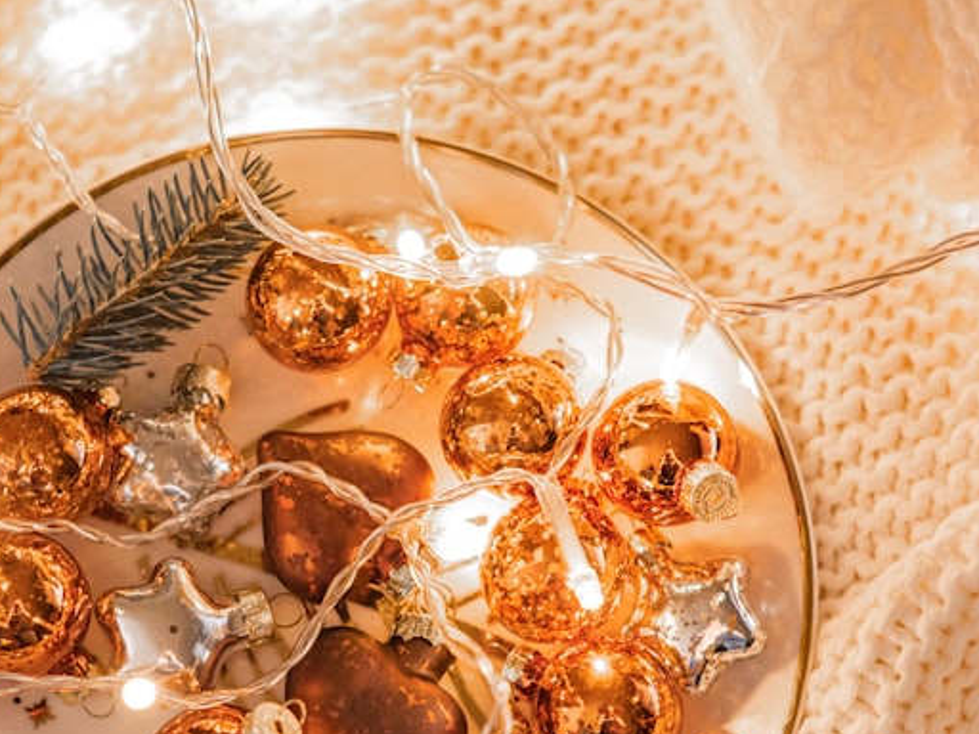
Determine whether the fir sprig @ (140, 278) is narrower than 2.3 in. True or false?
true
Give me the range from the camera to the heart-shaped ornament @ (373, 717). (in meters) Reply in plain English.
The heart-shaped ornament @ (373, 717) sits 0.485 m from the camera.
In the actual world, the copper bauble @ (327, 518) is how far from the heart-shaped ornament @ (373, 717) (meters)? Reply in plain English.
The real-world distance between the copper bauble @ (327, 518) and the heart-shaped ornament @ (373, 717) is approximately 0.043 m.
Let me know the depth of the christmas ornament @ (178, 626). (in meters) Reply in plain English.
The christmas ornament @ (178, 626) lies at roughly 0.492 m from the camera.
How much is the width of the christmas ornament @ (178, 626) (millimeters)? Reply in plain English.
For the christmas ornament @ (178, 626), the width is 36 mm.
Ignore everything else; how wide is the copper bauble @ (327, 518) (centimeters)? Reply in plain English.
The breadth of the copper bauble @ (327, 518) is about 3.8 cm.
